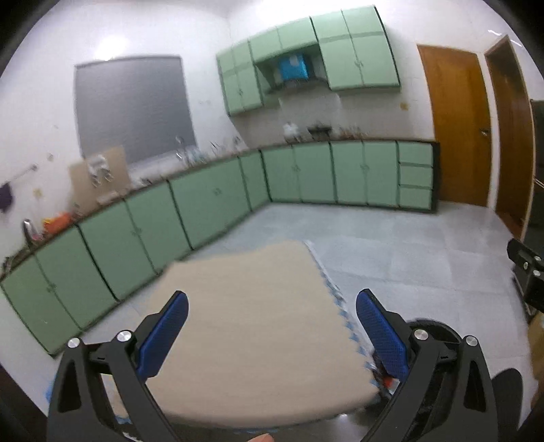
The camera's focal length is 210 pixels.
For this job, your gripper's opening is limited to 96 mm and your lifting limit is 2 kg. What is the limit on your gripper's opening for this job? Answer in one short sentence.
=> The gripper's opening is limited to 96 mm.
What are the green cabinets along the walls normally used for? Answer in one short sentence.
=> They are normally used for storing things such as dishes and food.
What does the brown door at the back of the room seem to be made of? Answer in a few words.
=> Brown wood
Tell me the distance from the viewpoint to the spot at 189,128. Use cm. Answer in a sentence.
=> In camera coordinates, the spot at 189,128 has a depth of 219 cm.
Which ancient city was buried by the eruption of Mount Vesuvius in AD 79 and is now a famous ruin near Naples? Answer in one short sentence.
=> The city was Pompeii.
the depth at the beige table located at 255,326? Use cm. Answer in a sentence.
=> The distance from the camera to the beige table located at 255,326 comes out to 45 cm.
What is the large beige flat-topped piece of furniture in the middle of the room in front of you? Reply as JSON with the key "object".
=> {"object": "table"}
